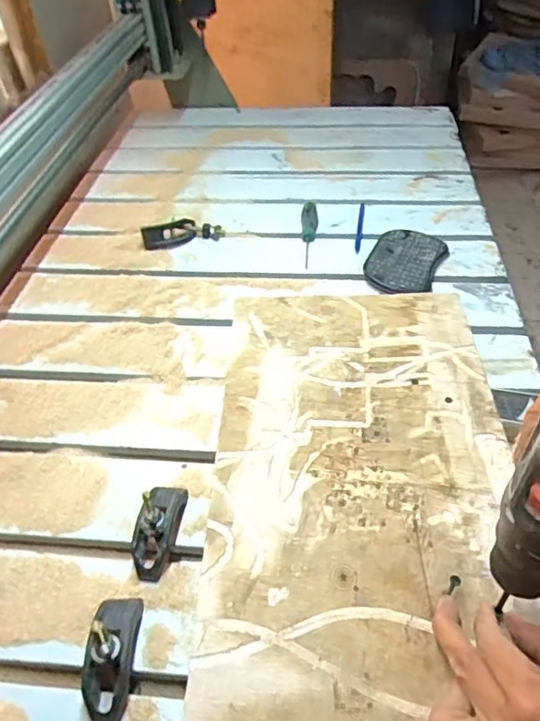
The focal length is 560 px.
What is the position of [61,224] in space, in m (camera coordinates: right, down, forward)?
(-0.332, -0.216, 0.886)

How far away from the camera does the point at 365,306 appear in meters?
0.64

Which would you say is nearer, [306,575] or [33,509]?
[306,575]

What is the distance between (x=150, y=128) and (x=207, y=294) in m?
0.59

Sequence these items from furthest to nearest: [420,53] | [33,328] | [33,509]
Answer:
[420,53], [33,328], [33,509]

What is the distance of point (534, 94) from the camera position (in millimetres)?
2181

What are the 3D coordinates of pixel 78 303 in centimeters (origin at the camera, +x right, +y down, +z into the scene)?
(-25.7, -7.7, 74.6)

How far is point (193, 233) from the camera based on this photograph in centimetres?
84.3

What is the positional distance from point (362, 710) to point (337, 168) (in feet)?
2.79

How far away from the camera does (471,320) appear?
2.250 feet

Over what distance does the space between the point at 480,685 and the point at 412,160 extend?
2.886 ft

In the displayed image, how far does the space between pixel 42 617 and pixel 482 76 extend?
2.43 metres

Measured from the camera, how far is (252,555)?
1.410ft

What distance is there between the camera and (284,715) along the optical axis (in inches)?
13.95

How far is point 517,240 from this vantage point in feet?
6.95

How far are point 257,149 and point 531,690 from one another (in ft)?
3.18

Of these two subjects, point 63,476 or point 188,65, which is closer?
point 63,476

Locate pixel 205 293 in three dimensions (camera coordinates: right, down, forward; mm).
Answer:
(-87, -90, 750)

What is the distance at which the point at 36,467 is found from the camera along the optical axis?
1.828 ft

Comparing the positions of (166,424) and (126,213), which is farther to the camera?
(126,213)

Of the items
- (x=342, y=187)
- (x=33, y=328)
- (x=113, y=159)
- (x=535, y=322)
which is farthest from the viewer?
(x=535, y=322)

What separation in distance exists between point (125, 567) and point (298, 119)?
96.4 cm

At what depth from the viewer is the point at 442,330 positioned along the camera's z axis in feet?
1.96
